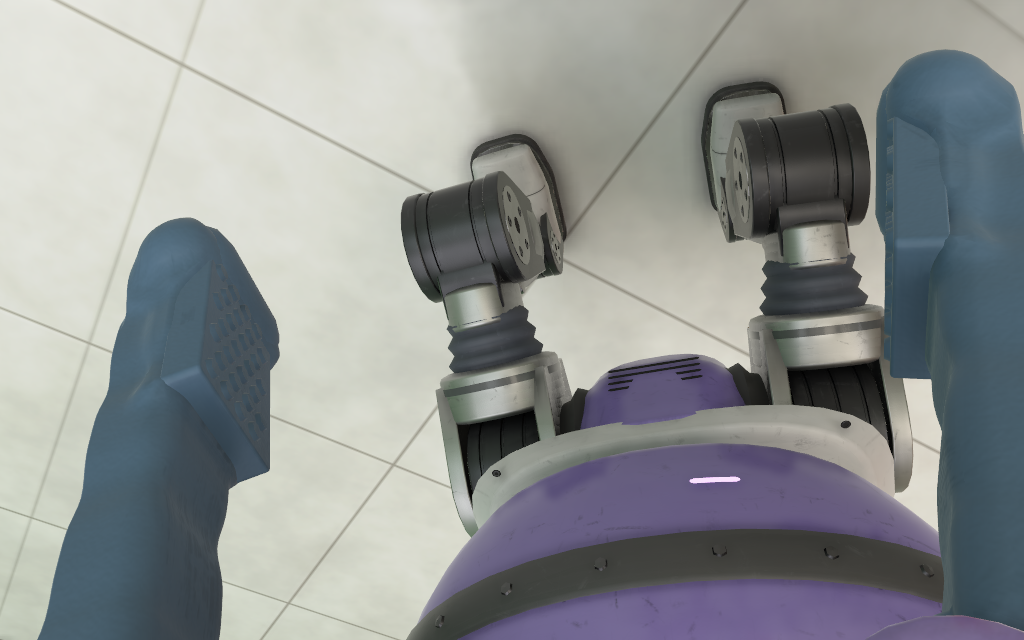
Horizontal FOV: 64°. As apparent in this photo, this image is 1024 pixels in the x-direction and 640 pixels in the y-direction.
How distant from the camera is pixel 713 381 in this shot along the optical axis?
0.803 m

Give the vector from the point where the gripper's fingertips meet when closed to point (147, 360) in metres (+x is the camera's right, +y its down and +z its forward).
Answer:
(-0.056, 0.023, -0.020)

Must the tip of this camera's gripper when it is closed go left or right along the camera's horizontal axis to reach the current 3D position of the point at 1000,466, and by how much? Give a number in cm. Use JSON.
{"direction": "right", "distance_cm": 3.5}

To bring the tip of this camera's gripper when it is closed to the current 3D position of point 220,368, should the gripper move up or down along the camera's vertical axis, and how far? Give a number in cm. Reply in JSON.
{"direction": "down", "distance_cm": 2.4}

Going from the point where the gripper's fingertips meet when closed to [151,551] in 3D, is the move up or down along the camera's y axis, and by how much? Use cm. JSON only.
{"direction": "down", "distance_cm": 4.2}

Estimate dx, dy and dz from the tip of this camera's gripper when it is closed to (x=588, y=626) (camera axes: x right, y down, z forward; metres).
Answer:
(0.037, 0.184, 0.314)

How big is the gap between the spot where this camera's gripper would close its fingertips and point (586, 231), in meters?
1.151

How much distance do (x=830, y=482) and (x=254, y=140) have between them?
96.4 cm

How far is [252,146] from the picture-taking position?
120.7cm

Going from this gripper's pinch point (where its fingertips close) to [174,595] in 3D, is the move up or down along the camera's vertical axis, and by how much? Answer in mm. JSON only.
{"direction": "down", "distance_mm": 47}

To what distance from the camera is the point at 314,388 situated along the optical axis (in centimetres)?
151.7

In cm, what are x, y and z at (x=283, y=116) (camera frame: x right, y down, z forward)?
(-32.5, -29.0, 117.4)

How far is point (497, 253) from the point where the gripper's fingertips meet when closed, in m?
0.723

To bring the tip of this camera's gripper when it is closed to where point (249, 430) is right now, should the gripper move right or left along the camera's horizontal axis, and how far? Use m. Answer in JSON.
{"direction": "left", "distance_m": 0.042}

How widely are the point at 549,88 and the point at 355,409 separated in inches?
28.63

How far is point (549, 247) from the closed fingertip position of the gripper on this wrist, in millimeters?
996

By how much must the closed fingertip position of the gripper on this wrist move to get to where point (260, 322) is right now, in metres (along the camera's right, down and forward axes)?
(-0.048, 0.017, 0.006)

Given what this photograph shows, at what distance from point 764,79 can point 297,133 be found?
656 mm

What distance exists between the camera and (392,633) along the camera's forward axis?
6.721 ft

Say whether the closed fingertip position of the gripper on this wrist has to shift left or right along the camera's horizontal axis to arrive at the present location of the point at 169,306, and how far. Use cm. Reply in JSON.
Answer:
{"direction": "left", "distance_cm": 5.5}
